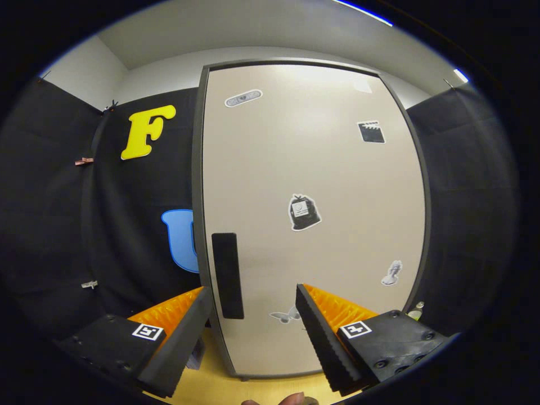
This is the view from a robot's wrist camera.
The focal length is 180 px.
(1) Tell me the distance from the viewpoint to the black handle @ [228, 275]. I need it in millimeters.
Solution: 231 millimeters
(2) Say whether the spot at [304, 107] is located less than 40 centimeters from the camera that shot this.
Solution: yep
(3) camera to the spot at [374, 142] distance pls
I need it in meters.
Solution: 0.244 meters
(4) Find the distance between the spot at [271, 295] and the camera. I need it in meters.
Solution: 0.232 meters
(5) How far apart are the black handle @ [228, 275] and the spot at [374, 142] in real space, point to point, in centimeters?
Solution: 31.9 centimeters
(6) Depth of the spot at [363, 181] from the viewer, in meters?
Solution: 0.241 meters
